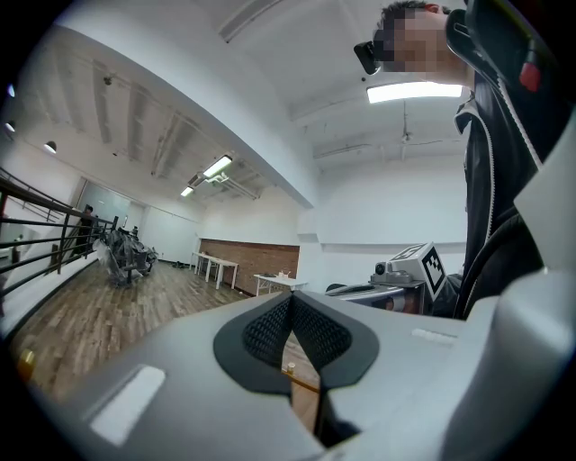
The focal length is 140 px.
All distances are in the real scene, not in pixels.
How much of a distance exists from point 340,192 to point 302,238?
1153mm

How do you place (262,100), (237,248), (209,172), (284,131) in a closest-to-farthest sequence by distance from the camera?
1. (262,100)
2. (284,131)
3. (209,172)
4. (237,248)

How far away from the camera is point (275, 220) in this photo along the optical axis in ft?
10.918

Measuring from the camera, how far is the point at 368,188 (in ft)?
7.250

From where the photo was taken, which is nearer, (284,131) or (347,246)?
(284,131)

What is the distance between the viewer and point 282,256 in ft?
9.980

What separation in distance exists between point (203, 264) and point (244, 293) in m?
2.479

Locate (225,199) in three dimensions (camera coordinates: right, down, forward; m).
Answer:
(-2.487, -1.016, 4.935)

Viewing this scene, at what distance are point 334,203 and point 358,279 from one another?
56.55 inches

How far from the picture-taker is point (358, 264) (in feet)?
6.823

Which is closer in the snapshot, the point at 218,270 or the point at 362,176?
the point at 362,176

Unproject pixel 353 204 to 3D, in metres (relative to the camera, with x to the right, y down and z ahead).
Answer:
(1.142, -0.372, 2.291)

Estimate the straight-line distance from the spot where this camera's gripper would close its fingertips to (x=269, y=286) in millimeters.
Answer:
2729

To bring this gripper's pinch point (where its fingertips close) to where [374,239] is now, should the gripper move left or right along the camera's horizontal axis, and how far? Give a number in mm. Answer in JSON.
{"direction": "right", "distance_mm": 1361}

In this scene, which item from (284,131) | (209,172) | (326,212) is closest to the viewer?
(284,131)

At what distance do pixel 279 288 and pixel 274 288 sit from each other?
0.501 feet

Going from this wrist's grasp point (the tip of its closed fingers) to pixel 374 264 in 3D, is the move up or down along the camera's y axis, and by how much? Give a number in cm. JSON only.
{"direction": "down", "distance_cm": 57.5}

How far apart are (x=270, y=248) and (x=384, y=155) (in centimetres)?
315.9

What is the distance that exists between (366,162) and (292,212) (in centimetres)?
190.6

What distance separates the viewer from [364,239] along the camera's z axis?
2045 mm

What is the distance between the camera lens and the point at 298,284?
204.1 cm

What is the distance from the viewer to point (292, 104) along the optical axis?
178.4 centimetres

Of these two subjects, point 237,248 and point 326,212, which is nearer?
point 326,212

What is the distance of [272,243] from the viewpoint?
3.208m

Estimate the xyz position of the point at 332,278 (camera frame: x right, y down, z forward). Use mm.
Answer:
(754, 933, 2231)

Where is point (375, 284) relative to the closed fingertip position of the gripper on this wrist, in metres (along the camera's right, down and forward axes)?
(0.135, 0.044, 0.083)

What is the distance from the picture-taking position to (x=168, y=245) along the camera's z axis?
439.4 centimetres
